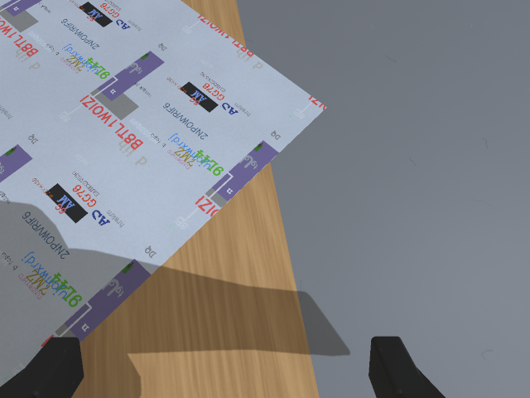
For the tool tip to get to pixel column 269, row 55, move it 1.2 cm right, 8.1 cm up and 7.9 cm forward.
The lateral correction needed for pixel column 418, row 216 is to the right.
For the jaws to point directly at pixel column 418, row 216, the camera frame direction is up.
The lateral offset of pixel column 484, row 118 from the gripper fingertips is 9.4 cm right.
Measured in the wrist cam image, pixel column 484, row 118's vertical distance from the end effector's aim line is 5.8 cm up.
